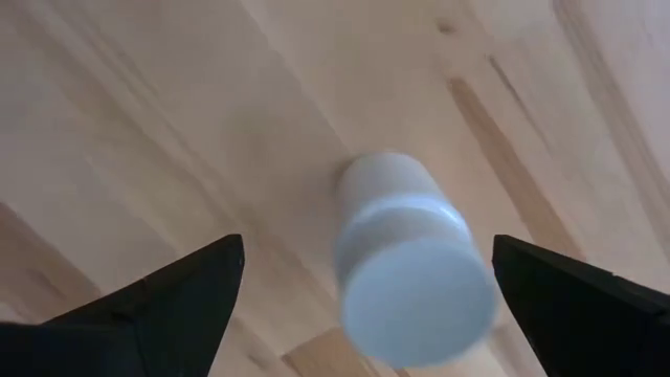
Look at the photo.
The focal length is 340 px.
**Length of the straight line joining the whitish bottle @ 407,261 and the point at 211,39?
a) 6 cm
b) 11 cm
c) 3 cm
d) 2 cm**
b

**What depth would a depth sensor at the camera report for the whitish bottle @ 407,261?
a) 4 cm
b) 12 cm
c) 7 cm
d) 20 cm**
c

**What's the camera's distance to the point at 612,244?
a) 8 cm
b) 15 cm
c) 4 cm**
b

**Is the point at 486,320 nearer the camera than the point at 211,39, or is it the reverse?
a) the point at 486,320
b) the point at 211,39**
a

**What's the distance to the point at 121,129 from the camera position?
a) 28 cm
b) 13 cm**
b

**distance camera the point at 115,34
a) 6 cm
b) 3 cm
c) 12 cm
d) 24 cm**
c

